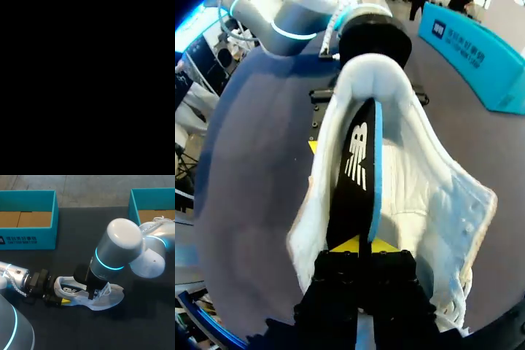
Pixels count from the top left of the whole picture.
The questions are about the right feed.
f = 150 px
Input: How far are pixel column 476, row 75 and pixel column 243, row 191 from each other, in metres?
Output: 0.480 m
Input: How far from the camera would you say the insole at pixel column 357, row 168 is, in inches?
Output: 4.0 in
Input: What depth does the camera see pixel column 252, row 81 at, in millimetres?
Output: 281 mm
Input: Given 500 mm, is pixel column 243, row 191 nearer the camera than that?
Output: Yes
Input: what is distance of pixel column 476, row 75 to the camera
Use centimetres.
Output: 18.5 cm
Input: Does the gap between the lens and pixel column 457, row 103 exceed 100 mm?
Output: Yes
